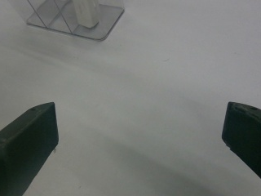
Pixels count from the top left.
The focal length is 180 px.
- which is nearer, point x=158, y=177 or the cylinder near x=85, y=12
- The nearer one is point x=158, y=177.
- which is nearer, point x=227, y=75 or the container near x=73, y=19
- The nearer one is point x=227, y=75.
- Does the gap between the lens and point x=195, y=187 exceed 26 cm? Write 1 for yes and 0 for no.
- 0
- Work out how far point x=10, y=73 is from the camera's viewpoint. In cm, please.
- I'd estimate 19.5 cm.
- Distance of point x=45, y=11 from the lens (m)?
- That's 0.190 m.
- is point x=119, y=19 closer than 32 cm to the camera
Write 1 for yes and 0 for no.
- 1
